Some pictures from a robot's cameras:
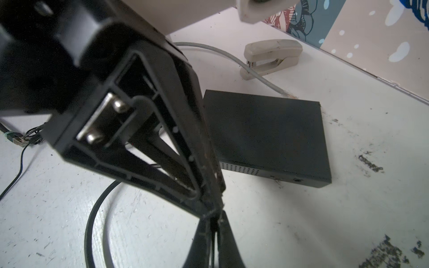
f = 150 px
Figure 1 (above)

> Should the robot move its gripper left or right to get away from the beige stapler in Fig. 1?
left
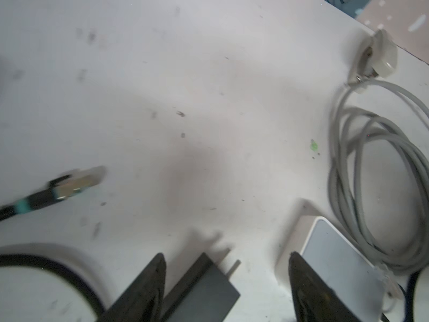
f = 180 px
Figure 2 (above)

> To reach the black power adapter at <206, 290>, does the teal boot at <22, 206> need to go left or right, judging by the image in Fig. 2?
right
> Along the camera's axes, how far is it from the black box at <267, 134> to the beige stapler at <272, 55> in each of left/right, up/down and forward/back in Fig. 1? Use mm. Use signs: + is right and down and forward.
[30, -119, 57]
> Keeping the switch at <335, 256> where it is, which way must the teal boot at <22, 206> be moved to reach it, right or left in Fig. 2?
right
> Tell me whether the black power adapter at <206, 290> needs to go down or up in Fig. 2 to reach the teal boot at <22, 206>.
up
